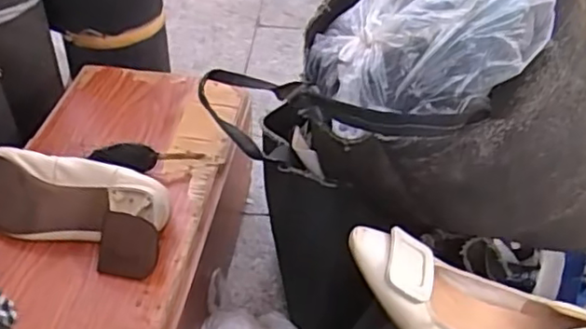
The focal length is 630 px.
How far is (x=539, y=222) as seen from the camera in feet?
1.86

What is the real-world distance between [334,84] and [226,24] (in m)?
0.99

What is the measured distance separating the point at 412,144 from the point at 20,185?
404 millimetres

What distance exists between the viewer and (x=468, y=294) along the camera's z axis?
0.55m

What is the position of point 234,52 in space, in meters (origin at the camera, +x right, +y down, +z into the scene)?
(-0.129, -0.247, 1.398)

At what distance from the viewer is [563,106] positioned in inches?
20.84

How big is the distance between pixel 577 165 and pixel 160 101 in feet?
1.77

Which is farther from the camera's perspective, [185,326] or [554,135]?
[185,326]

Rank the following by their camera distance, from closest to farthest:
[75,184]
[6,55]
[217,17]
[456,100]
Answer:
[456,100] → [75,184] → [6,55] → [217,17]

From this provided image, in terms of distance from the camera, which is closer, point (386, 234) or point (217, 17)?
point (386, 234)

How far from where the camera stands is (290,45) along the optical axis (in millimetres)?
1356

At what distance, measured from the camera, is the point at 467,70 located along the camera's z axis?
48.7 cm

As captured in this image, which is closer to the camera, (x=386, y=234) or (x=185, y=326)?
(x=386, y=234)

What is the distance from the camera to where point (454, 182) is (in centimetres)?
53.5

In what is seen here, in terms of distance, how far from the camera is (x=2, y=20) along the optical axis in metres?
0.85

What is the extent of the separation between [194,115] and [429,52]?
0.40 m

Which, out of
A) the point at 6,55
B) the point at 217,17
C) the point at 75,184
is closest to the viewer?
the point at 75,184

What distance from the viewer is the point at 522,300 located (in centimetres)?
55.3

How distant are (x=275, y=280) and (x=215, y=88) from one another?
278 mm

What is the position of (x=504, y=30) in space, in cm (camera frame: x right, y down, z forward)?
(16.6, -10.5, 49.2)

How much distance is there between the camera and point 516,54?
48.9 centimetres

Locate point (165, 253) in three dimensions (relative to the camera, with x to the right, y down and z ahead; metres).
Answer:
(-0.132, 0.093, 0.653)

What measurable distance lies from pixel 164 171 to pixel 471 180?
14.58 inches
